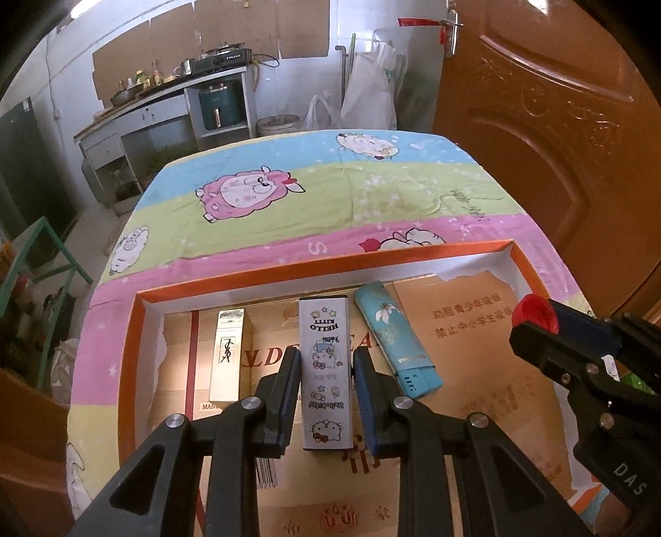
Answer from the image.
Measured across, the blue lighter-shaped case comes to 2.2 cm.
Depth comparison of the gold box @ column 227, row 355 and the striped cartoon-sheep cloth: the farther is the striped cartoon-sheep cloth.
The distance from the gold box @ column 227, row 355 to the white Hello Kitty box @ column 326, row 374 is 6.0 cm.
